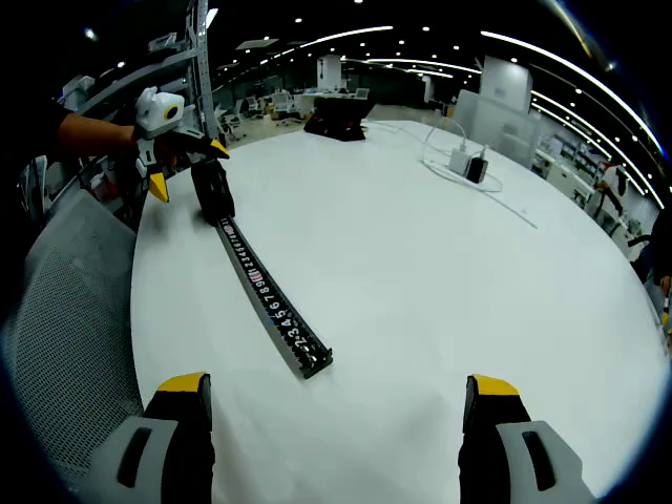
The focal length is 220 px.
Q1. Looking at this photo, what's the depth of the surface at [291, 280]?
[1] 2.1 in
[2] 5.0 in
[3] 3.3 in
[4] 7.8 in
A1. 4

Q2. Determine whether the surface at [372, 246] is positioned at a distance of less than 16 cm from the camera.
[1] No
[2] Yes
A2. 1

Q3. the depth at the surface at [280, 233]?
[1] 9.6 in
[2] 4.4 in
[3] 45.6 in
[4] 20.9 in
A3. 1

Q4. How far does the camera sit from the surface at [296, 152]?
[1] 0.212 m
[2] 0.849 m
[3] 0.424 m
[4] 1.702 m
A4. 3

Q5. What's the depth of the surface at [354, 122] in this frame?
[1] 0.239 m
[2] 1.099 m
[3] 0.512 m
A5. 3

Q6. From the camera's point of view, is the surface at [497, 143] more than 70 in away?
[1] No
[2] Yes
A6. 1

